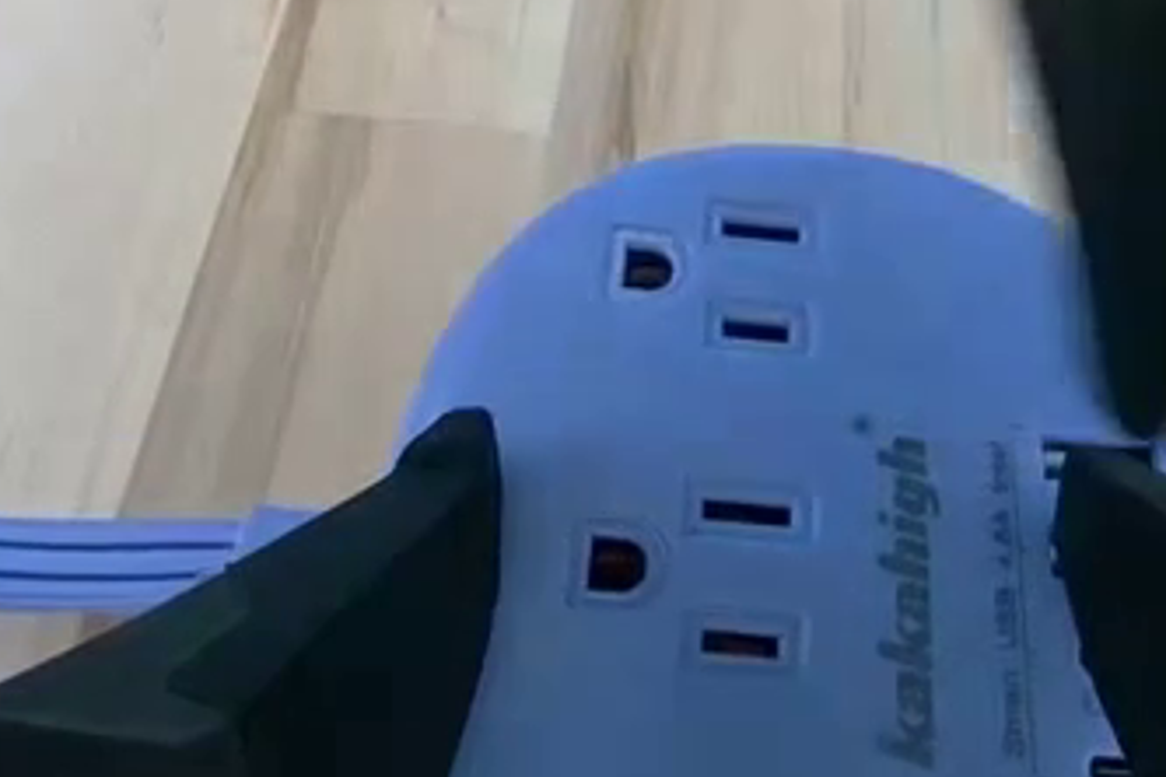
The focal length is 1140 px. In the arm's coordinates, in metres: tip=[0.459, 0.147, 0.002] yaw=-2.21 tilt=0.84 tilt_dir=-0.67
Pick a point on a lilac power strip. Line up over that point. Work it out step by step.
Lilac power strip: pixel (758, 530)
Where the gripper would land: (786, 497)
Offset right in the picture ≈ -0.003 m
Offset up in the picture ≈ -0.003 m
Picture right, in the arm's axes = (cos(yaw), sin(yaw)) = (cos(-2.21), sin(-2.21)) = (-0.597, -0.803)
Picture up, in the arm's axes = (-sin(yaw), cos(yaw)) = (0.803, -0.597)
Move = offset right × picture right + offset up × picture up = -0.003 × (-0.597, -0.803) + (-0.003) × (0.803, -0.597) = (-0.001, 0.004) m
Target = tip + move = (0.459, 0.147) + (-0.001, 0.004) = (0.458, 0.151) m
Length of the move = √((-0.001)² + 0.004²) = 0.004 m
Lined up before moving (within 0.02 m)? 0.004 < 0.02, so yes
